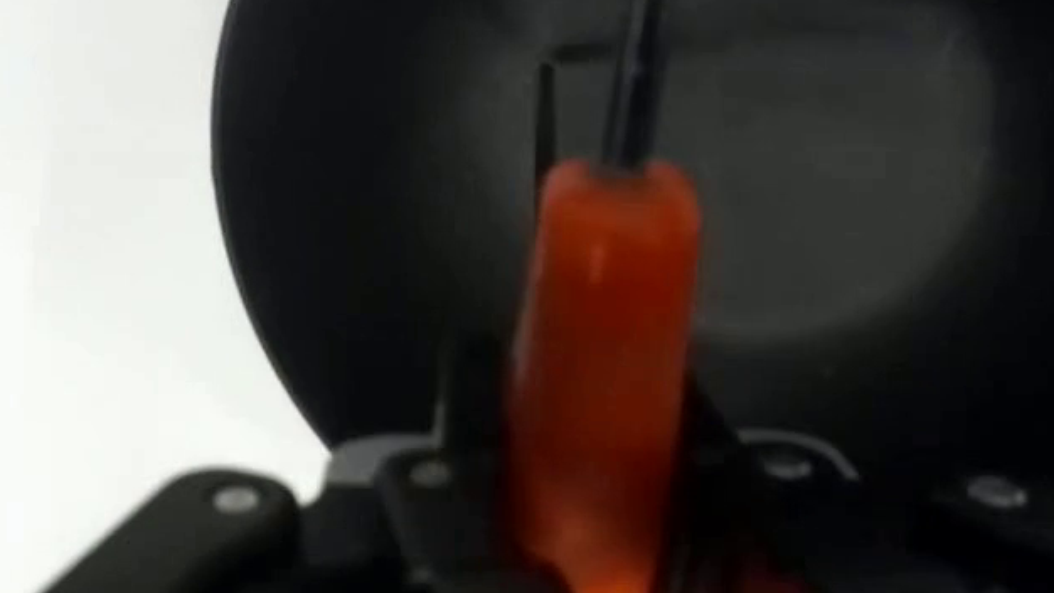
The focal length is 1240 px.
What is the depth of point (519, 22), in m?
0.26
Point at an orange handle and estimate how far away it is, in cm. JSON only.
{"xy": [610, 299], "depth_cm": 13.3}
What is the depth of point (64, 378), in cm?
38.0
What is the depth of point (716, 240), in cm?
25.9
